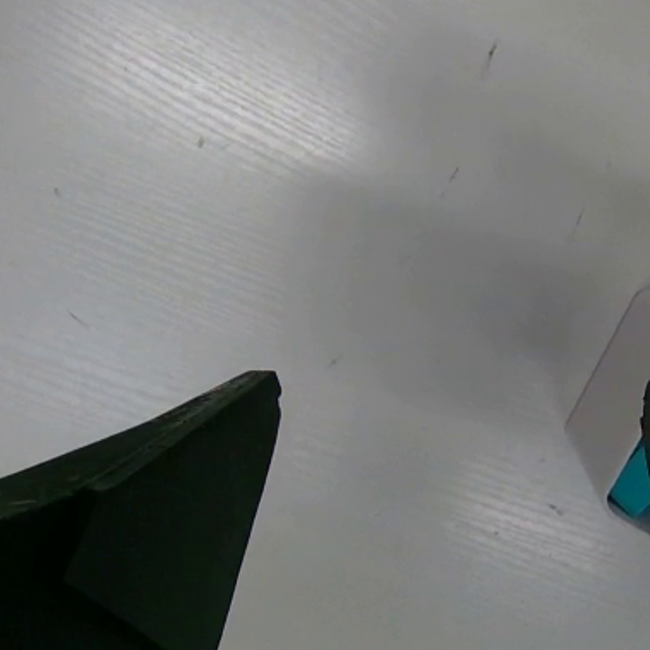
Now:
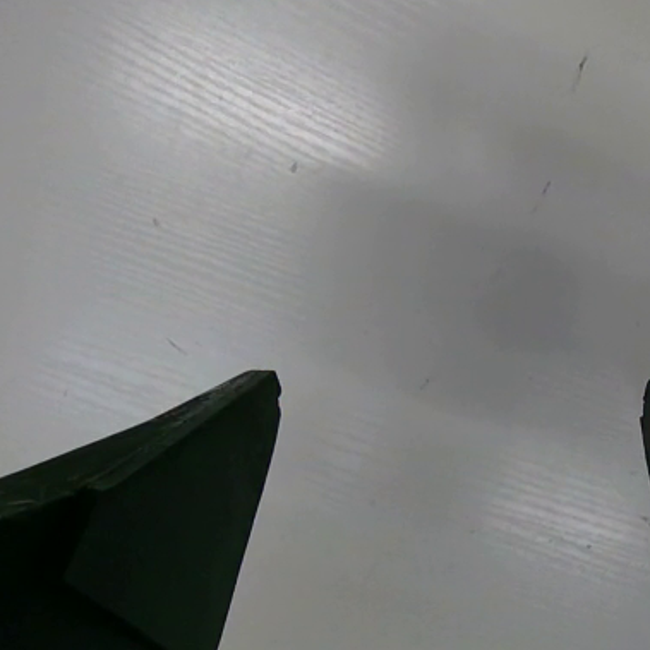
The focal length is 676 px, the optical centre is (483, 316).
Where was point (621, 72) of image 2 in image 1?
[532, 63]
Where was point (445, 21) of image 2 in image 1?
[357, 3]
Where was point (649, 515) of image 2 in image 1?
[556, 503]
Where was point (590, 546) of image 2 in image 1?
[498, 532]
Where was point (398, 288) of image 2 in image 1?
[307, 268]
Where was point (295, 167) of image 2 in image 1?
[204, 142]
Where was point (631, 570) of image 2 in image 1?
[539, 557]
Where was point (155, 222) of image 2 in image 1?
[58, 191]
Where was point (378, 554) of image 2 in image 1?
[283, 536]
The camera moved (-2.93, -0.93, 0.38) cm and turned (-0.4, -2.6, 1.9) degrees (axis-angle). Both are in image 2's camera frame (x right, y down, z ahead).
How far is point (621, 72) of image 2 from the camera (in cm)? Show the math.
Same point in image 1: (532, 63)
Lens distortion: small
Without the rotation = (532, 63) rotated by (0.4, 2.6, -1.9) degrees = (555, 55)
Shift in x = 555 - 621 = -66 px
Pixels from centre = 555 - 483 = 72 px
Depth = (focal length × move right - pixels from centre × move ahead) / shift = (676 × (-2.93) - 72 × 0.38) / (-66) = (-1980.68 - 27.36) / (-66) = -2008.04 / (-66) = 30.4 cm
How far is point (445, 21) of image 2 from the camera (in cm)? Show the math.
Same point in image 1: (357, 3)
Lens distortion: small
Without the rotation = (357, 3) rotated by (0.4, 2.6, -1.9) degrees = (378, 4)
Shift in x = 378 - 445 = -67 px
Pixels from centre = 378 - 483 = -105 px
Depth = (focal length × move right - pixels from centre × move ahead) / shift = (676 × (-2.93) - (-105) × 0.38) / (-67) = (-1980.68 - (-39.9)) / (-67) = -1940.78 / (-67) = 29.0 cm
